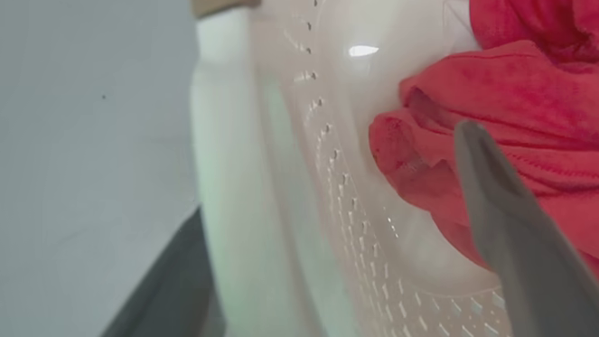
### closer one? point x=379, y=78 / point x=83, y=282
Point x=379, y=78 is nearer.

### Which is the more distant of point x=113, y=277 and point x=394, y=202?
It's point x=113, y=277.

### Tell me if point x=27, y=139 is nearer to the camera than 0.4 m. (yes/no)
yes

